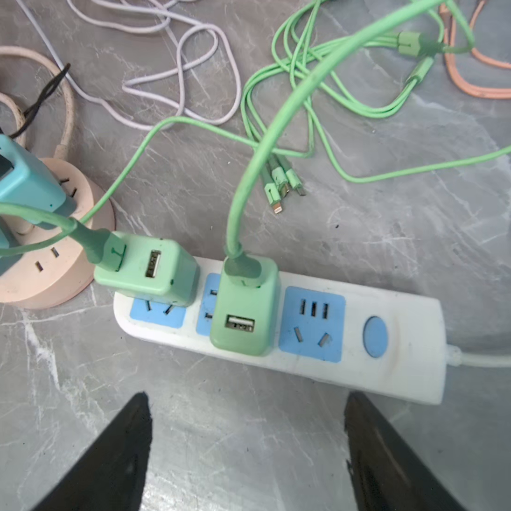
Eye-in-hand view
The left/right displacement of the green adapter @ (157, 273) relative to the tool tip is 4.1 centimetres left.
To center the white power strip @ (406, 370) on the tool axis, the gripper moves 8.4 centimetres right and 4.8 centimetres down.
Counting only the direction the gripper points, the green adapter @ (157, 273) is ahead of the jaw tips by 6.2 centimetres.
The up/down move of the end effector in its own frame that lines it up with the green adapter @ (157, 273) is 0.3 centimetres up.
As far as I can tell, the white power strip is 16.3 centimetres from the camera.
